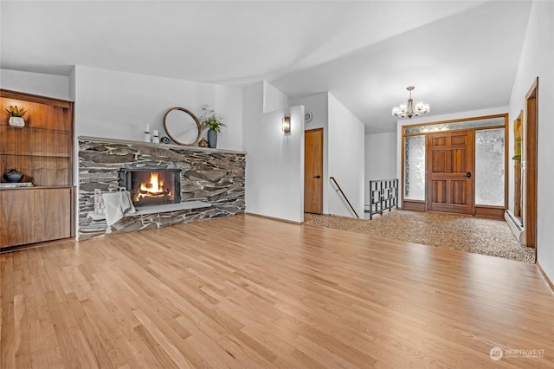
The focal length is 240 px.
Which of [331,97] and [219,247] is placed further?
[331,97]

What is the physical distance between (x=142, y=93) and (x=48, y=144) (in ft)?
5.33

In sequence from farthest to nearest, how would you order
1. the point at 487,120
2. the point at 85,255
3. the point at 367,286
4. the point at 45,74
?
1. the point at 487,120
2. the point at 45,74
3. the point at 85,255
4. the point at 367,286

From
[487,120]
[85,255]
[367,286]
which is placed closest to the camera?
[367,286]

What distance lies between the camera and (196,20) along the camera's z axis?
308 centimetres

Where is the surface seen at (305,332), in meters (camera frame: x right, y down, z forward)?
(0.18, 0.94, 1.55)

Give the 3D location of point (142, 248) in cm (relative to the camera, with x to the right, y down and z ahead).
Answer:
(-183, 86, 329)

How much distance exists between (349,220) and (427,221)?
64.4 inches

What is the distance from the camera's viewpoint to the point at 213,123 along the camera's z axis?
16.8ft

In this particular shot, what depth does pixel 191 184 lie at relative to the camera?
4.97m

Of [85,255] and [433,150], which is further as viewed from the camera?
[433,150]

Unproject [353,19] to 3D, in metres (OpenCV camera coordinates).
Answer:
(1.04, -2.25, 3.31)

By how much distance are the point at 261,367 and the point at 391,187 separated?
6.33 meters

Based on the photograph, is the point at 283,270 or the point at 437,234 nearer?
the point at 283,270

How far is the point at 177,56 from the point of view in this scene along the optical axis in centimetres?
393

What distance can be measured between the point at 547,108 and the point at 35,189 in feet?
20.0

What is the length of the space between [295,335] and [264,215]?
158 inches

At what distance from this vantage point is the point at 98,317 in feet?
5.61

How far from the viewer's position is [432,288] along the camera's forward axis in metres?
2.14

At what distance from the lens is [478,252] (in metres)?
3.10

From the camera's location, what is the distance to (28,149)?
356 cm

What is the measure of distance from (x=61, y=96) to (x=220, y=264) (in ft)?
13.1

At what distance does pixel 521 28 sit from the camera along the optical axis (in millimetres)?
3457
